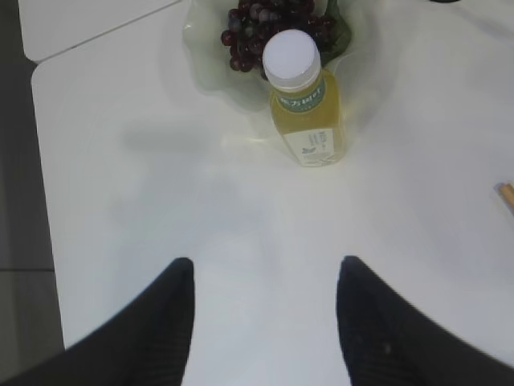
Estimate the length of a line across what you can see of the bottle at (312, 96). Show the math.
True size ≈ 5.8 cm
Endpoints: (270, 103), (338, 92)
Apparent size = √((338 - 270)² + (103 - 92)²) = 69 px
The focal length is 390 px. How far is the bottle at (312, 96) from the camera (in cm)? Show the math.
Distance = focal length × true size / apparent size = 390 × 5.8 / 69 = 32.8 cm
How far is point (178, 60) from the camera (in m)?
0.548
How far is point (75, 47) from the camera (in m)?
0.602
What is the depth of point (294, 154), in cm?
42.0
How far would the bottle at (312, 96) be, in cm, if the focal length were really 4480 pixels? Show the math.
Distance = focal length × true size / apparent size = 4480 × 5.8 / 69 = 376.6 cm
